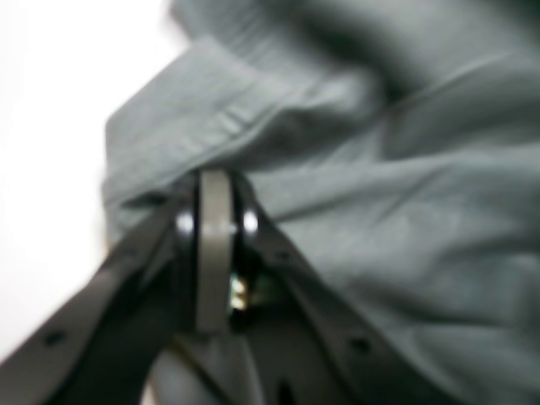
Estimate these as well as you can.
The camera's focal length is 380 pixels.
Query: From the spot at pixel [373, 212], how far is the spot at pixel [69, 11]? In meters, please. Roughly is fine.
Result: Somewhere around 0.14 m.
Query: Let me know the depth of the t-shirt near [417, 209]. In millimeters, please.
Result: 152 mm, roughly.
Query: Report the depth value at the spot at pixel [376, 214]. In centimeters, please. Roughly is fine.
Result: It's about 15 cm away.
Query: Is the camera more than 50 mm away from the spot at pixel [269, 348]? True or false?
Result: true
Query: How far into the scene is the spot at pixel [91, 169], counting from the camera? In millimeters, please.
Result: Roughly 151 mm.
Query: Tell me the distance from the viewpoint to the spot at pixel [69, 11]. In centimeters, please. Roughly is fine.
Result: 15 cm, roughly.
